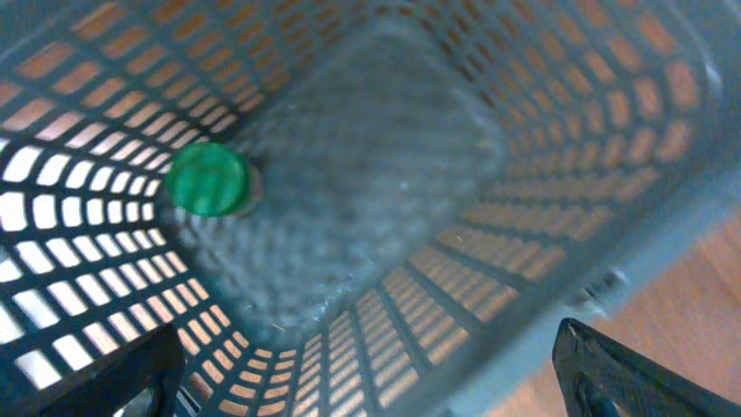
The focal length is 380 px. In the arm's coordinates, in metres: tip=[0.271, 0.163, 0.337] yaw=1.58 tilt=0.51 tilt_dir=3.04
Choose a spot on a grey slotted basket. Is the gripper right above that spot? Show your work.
Grey slotted basket: pixel (96, 80)
Going straight down, the gripper lands at: (352, 254)
Offset right in the image ≈ -0.160 m
Offset up in the image ≈ 0.116 m
Image right, in the arm's axes = (cos(yaw), sin(yaw)) = (cos(1.58), sin(1.58)) = (-0.009, 1.000)
Image up, in the arm's axes = (-sin(yaw), cos(yaw)) = (-1.000, -0.009)
Move = offset right * image right + offset up * image up = -0.160 * (-0.009, 1.000) + 0.116 * (-1.000, -0.009) = (-0.115, -0.161) m
Target = tip + move = (0.271, 0.163) + (-0.115, -0.161) = (0.156, 0.002) m
Distance to move = sqrt((-0.115)^2 + (-0.161)^2) = 0.198 m
Lined up (within 0.02 m)? 0.198 >= 0.02, so no
